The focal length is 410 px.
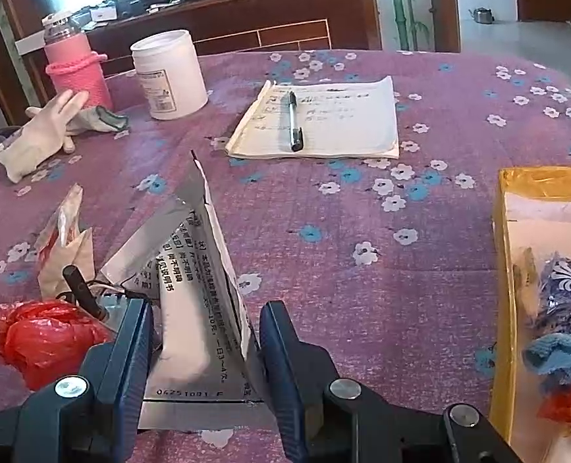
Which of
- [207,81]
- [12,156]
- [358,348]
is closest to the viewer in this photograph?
[358,348]

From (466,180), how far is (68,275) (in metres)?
0.308

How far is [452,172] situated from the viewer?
0.335m

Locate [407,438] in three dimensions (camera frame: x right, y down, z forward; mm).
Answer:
(27, 42, 73)

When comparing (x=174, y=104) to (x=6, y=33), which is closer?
(x=174, y=104)

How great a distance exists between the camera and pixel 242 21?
1.056 metres

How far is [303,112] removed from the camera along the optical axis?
45.8cm

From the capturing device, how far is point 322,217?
31.0cm

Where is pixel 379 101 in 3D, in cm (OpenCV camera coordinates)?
(11.5, -14.8, 45.0)

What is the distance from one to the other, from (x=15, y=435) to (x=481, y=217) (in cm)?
30.8

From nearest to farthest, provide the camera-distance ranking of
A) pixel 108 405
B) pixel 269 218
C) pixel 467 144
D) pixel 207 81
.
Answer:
1. pixel 108 405
2. pixel 269 218
3. pixel 467 144
4. pixel 207 81

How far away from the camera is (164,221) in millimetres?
138

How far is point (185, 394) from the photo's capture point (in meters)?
0.118

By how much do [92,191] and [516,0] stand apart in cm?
492.3

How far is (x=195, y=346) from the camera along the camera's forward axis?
0.396 feet

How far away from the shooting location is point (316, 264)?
0.272 m

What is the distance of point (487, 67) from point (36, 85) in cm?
151.0

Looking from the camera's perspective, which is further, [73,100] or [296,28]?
[296,28]

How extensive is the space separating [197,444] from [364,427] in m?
0.140

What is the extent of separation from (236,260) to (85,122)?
1.159 feet

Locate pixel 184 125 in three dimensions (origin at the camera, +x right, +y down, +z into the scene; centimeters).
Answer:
(-12.6, -13.4, 48.7)

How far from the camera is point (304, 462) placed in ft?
0.228

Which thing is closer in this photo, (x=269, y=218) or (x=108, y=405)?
(x=108, y=405)
